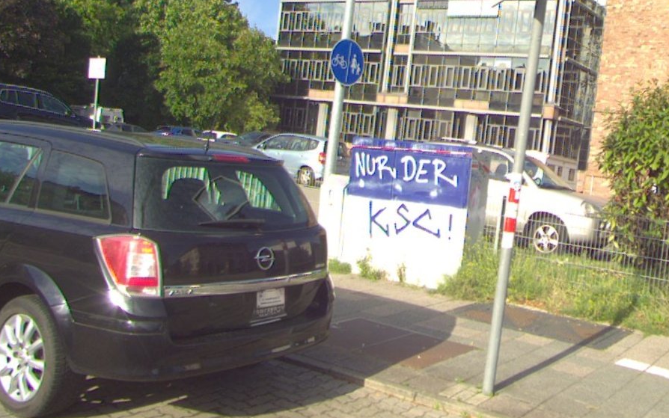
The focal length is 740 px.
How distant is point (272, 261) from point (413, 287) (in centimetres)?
438

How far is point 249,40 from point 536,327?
52264 mm

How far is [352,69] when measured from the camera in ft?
32.9

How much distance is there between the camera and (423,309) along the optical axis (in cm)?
732

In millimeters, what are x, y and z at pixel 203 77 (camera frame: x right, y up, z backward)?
(-8703, 8773, -53532)

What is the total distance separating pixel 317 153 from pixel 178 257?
61.6 feet

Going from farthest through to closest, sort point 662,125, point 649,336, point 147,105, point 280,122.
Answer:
1. point 147,105
2. point 280,122
3. point 662,125
4. point 649,336

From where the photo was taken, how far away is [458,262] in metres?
8.34

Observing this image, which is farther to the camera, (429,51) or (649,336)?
(429,51)

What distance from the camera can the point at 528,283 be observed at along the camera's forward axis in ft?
26.7

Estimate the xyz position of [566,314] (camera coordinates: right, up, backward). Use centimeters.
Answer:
(242, -107, -745)

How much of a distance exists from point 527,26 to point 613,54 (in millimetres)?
43405

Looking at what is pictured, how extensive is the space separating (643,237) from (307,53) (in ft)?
191

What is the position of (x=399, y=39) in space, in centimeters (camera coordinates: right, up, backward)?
(503, 1246, -5619)

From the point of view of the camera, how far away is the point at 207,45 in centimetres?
5349

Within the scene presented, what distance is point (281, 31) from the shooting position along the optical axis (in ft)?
207

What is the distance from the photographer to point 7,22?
4656 cm

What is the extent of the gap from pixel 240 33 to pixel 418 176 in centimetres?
5190

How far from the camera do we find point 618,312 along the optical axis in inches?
284

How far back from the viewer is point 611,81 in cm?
4399

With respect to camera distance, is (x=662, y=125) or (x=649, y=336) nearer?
(x=649, y=336)

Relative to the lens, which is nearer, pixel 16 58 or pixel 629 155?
pixel 629 155

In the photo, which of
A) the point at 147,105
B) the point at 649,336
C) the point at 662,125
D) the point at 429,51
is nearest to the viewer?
the point at 649,336
